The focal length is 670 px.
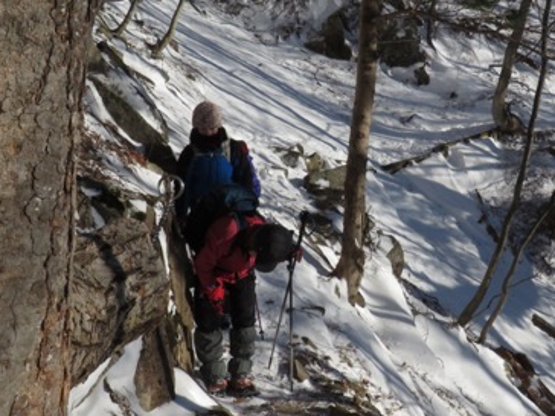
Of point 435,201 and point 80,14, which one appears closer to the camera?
point 80,14

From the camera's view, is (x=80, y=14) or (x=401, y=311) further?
(x=401, y=311)

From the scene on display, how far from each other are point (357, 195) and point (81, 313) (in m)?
4.74

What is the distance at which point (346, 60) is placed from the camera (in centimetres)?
1720

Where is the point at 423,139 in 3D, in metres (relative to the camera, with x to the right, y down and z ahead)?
(3.13, -1.46, 14.16)

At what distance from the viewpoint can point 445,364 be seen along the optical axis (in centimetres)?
779

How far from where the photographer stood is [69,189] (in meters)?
1.94

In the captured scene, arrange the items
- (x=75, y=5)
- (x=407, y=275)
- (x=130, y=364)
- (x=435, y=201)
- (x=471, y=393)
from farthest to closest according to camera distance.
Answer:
(x=435, y=201) > (x=407, y=275) > (x=471, y=393) > (x=130, y=364) > (x=75, y=5)

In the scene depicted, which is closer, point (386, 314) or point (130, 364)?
point (130, 364)

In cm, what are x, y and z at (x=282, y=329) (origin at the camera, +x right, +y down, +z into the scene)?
(6, 113, 622)

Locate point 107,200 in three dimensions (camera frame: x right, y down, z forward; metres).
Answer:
(-0.86, -0.04, 3.56)

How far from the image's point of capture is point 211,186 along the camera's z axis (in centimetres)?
486

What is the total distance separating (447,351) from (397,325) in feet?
2.69

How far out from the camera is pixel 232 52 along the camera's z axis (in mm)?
15219

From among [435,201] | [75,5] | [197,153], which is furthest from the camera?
[435,201]

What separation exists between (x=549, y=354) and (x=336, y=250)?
4257 millimetres

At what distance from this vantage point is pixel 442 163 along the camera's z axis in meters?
13.3

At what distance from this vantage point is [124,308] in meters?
2.86

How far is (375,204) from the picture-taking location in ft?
38.3

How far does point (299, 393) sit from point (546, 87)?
12.8 m

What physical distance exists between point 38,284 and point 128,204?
6.69ft

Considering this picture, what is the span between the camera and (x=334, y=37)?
17.5 metres

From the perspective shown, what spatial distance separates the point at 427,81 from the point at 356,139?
33.3 ft
